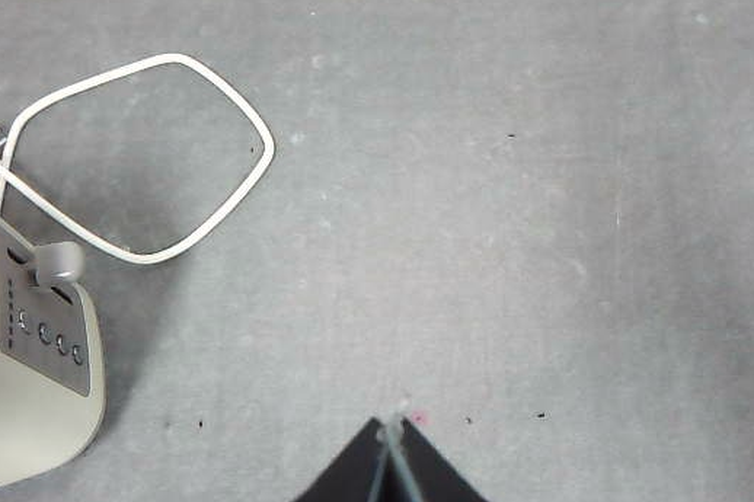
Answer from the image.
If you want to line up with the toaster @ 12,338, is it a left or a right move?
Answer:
The toaster @ 12,338 lies to the gripper's left.
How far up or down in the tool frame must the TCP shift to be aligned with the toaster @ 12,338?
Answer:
Move the gripper 3.1 inches down.
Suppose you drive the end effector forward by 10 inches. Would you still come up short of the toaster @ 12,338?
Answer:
No.
